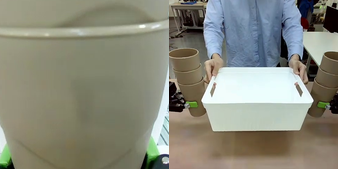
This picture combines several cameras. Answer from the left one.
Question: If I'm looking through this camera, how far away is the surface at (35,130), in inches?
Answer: 3.1

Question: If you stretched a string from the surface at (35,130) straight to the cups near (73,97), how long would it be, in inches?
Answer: 0.8

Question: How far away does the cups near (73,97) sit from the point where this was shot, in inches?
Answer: 2.7

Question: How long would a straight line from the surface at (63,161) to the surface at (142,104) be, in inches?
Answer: 1.5

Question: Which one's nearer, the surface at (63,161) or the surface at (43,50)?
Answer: surface at (43,50)

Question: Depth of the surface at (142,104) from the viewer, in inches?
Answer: 3.1

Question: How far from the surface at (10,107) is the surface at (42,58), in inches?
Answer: 1.0

